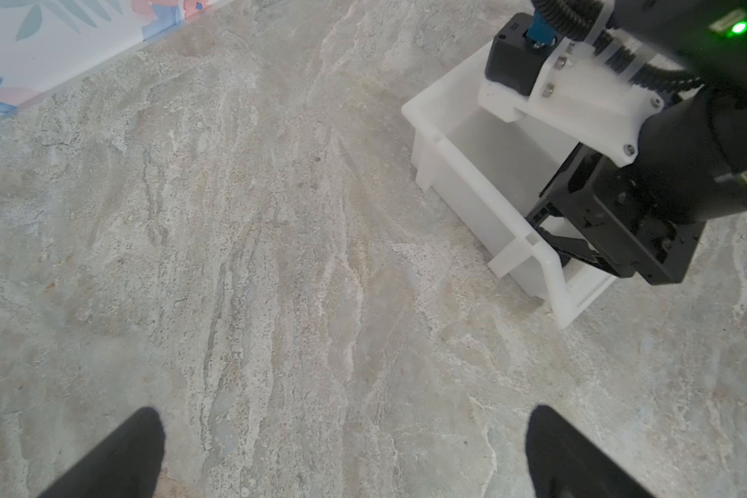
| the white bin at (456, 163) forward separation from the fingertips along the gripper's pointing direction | 17.8 cm |
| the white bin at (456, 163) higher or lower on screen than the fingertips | higher |
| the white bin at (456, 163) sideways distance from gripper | 7.4 cm to the right |
